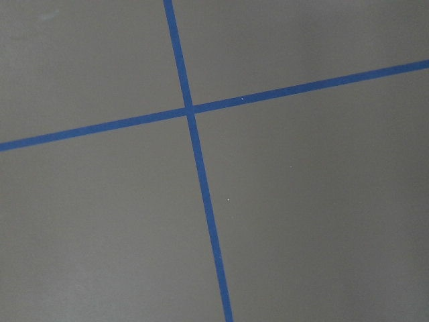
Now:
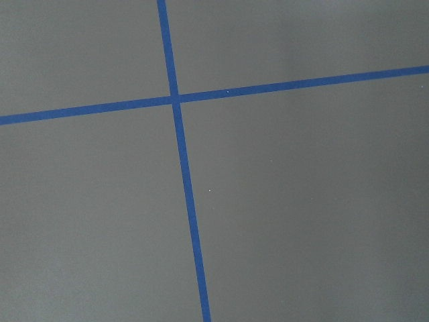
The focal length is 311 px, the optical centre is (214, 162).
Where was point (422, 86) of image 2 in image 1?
out of view
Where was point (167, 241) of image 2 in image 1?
[188, 251]
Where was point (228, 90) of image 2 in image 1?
[242, 97]
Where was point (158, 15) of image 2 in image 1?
[168, 25]
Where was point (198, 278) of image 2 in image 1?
[221, 287]
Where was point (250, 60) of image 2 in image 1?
[264, 64]
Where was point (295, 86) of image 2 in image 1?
[313, 88]
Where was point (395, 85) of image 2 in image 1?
[423, 79]
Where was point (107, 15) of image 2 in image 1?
[118, 31]
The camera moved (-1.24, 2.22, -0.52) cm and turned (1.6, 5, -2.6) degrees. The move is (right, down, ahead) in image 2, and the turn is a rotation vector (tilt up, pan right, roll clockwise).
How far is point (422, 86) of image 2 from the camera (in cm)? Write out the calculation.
In image 1: out of view, so can't triangulate
Estimated depth ≈ 42.0 cm
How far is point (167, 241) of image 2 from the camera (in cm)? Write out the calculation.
In image 1: (188, 251)
Lens distortion: small
Without the rotation = (188, 251) rotated by (-1.6, -5, 2.6) degrees = (156, 260)
Parallax in y = 260 - 241 = 19 px
Pixels from centre = 260 - 162 = 98 px
Depth = (focal length × move down - pixels from centre × move ahead) / parallax = (311 × 2.22 - 98 × (-0.52)) / 19 = (690.42 - (-50.96)) / 19 = 741.38 / 19 = 39.0 cm
